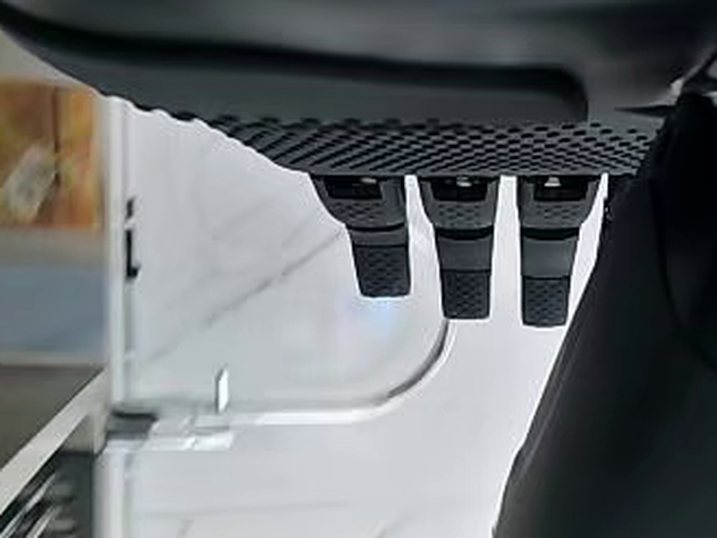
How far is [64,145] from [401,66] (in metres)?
0.598

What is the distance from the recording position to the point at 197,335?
0.745 m

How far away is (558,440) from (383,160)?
0.053 m

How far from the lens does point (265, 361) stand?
75.8cm

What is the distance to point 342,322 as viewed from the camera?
764mm

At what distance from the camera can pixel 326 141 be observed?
9.9cm

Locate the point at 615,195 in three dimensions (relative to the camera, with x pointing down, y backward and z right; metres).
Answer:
(-0.016, -0.133, 0.053)

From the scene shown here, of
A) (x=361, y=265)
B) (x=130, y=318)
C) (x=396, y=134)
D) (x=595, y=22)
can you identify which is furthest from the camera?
(x=130, y=318)

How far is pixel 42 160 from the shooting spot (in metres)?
0.608

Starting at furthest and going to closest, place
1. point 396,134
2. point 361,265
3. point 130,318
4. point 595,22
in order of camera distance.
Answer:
point 130,318, point 361,265, point 396,134, point 595,22

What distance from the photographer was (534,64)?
0.197ft

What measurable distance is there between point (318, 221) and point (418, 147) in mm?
655

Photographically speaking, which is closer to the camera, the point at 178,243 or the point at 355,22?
the point at 355,22

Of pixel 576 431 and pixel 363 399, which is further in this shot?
pixel 363 399

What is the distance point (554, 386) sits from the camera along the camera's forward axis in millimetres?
74

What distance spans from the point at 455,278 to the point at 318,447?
0.624 m

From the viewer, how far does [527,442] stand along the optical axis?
0.266 feet

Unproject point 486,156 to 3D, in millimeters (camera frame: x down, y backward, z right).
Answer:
(-17, -100, 19)

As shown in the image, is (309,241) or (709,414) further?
(309,241)

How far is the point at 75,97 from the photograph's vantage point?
611 millimetres

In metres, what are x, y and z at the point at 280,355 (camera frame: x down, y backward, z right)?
(0.095, -0.760, -0.080)

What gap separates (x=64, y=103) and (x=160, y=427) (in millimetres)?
325

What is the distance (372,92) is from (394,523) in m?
0.801
